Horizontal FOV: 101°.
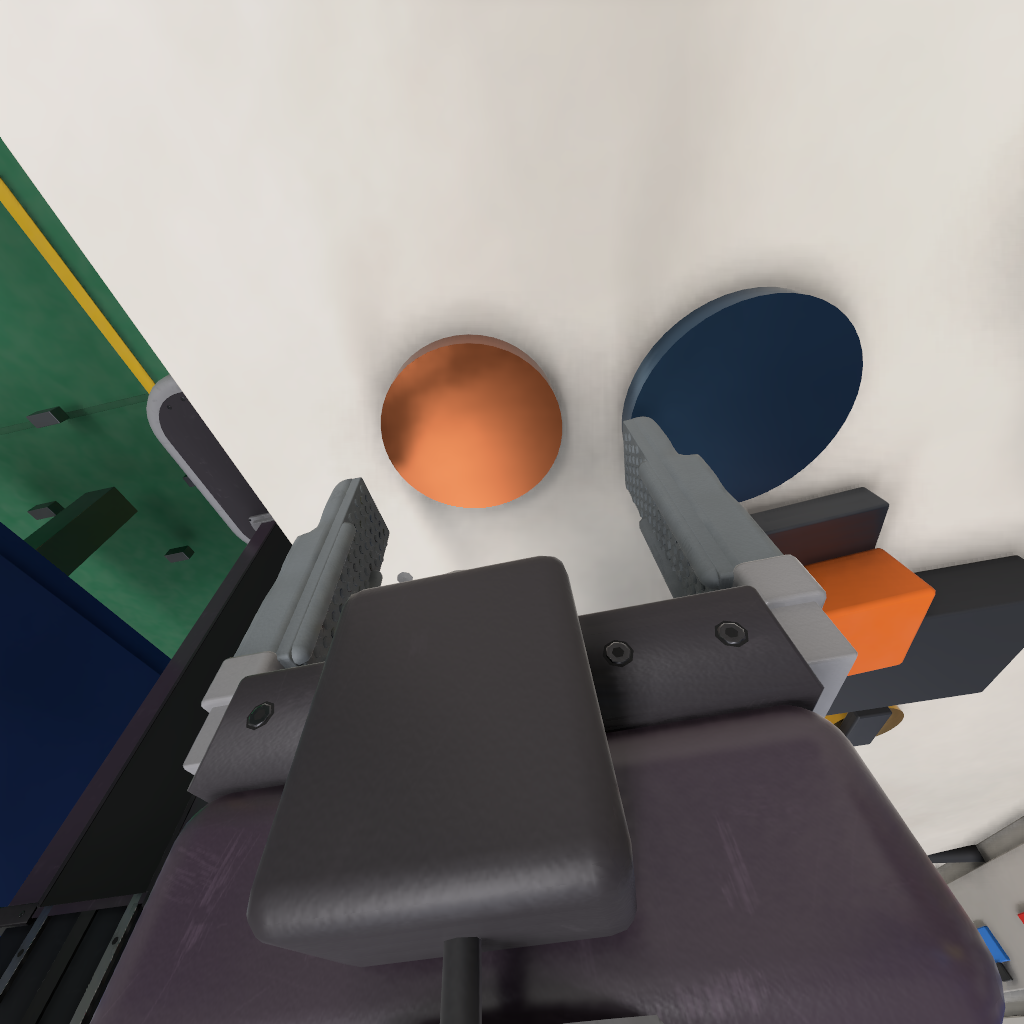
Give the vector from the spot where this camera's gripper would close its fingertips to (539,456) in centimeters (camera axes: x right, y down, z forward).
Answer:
(1.8, -1.3, 2.7)

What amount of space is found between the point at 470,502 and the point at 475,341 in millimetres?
73

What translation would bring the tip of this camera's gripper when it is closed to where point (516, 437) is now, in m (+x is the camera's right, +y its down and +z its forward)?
(0.007, -0.020, 0.021)

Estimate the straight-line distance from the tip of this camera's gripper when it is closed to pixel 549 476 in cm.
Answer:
5.4

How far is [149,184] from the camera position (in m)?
0.131

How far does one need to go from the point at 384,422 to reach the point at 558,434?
7.3 centimetres

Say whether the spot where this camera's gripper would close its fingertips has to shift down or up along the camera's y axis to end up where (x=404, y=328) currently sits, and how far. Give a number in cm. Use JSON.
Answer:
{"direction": "up", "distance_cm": 5.9}

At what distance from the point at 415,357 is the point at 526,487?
2.89 inches

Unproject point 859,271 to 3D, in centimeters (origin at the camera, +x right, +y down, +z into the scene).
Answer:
(13.1, -9.1, 15.8)

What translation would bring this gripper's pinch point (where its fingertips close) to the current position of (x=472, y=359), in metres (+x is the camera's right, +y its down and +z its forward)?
(-0.009, -0.046, 0.000)

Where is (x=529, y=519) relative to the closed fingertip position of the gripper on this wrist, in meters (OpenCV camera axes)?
(0.015, 0.016, 0.064)

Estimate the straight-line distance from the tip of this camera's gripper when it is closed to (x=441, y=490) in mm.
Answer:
44

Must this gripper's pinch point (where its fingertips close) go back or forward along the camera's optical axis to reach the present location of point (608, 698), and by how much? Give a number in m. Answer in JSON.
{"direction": "back", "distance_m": 0.096}

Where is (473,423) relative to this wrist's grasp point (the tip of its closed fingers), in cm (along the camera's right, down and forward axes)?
(-1.1, -2.5, 1.6)

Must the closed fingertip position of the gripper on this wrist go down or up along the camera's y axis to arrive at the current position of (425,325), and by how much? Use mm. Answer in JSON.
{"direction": "up", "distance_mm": 60}

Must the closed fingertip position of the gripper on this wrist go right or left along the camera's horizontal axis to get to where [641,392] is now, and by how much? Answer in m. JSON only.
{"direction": "right", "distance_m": 0.058}

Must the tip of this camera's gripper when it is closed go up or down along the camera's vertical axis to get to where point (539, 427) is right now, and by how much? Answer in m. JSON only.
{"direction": "up", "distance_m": 0.024}

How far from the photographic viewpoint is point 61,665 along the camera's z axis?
0.688 m

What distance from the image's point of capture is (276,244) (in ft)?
0.467

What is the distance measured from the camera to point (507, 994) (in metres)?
0.041
